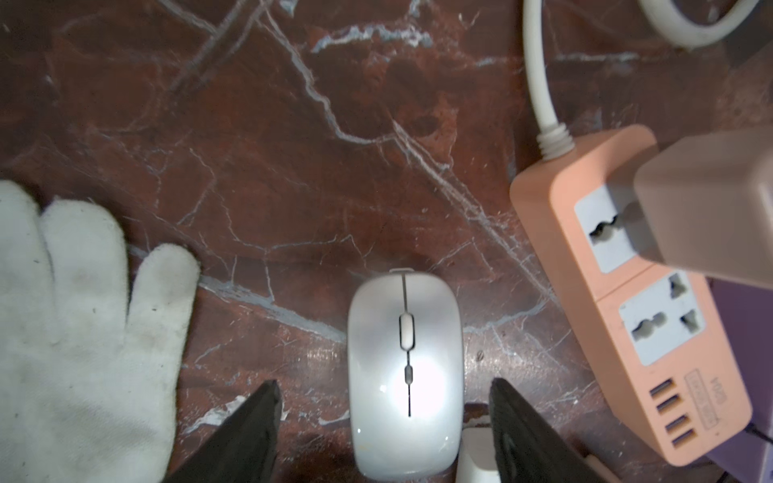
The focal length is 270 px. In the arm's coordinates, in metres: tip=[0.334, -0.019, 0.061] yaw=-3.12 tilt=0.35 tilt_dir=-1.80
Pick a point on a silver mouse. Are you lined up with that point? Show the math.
Silver mouse: pixel (404, 368)
Spot straight below the gripper: (379, 350)
Gap right in the picture ≈ 0.012 m
Gap up in the picture ≈ -0.008 m
Picture right, in the arm's axes = (cos(yaw), sin(yaw)) = (cos(-3.12), sin(-3.12)) = (-1.000, -0.022)
Picture up, in the arm's axes = (-sin(yaw), cos(yaw)) = (0.022, -1.000)
Move = gap right × picture right + gap up × picture up = 0.012 × (-1.000, -0.022) + (-0.008) × (0.022, -1.000) = (-0.012, 0.008) m
Goal = tip + move = (0.334, -0.019) + (-0.012, 0.008) = (0.322, -0.011) m
Distance to move = √((-0.012)² + 0.008²) = 0.014 m
Lined up (within 0.02 m)? 0.014 < 0.02, so yes
